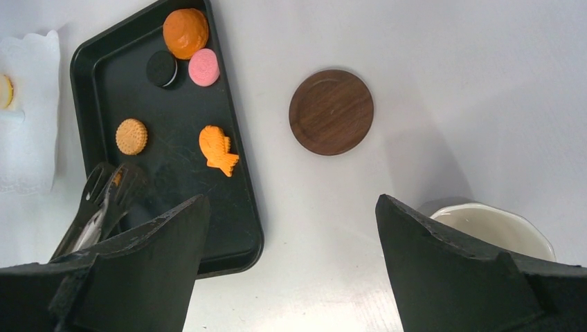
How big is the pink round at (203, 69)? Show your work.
Actual size ≈ 4.5 cm
Edges: (200, 49), (206, 86)
Size in pixels = √((206 - 200)² + (86 - 49)²) = 37 px
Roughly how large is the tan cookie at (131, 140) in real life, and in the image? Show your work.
Actual size ≈ 4.8 cm
Edges: (131, 118), (131, 155)
Size in pixels = 155 - 118 = 37 px
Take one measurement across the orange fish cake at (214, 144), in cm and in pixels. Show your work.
Actual size ≈ 6.5 cm
Edges: (205, 126), (231, 176)
Size in pixels = √((231 - 205)² + (176 - 126)²) = 56 px
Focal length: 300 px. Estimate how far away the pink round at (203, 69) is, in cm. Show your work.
Depth = focal length × actual size / size in pixels = 300 × 4.5 / 37 = 36.5 cm
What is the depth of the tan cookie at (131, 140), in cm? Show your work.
Depth = focal length × actual size / size in pixels = 300 × 4.8 / 37 = 38.9 cm
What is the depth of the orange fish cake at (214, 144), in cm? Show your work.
Depth = focal length × actual size / size in pixels = 300 × 6.5 / 56 = 34.8 cm
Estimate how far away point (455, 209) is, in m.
0.178
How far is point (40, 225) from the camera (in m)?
0.466
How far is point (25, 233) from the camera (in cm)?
47.7
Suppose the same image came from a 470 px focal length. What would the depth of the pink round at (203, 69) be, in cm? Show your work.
Depth = focal length × actual size / size in pixels = 470 × 4.5 / 37 = 57.2 cm
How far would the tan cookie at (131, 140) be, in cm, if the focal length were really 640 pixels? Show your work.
Depth = focal length × actual size / size in pixels = 640 × 4.8 / 37 = 83.0 cm
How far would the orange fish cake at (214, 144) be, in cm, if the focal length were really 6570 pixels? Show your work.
Depth = focal length × actual size / size in pixels = 6570 × 6.5 / 56 = 762.6 cm
